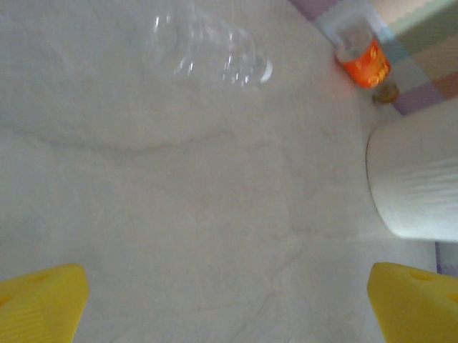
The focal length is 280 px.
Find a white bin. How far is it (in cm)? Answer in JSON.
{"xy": [412, 151], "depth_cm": 42.5}
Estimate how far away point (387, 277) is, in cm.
8.4
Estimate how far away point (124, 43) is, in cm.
25.7
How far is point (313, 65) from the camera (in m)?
0.443
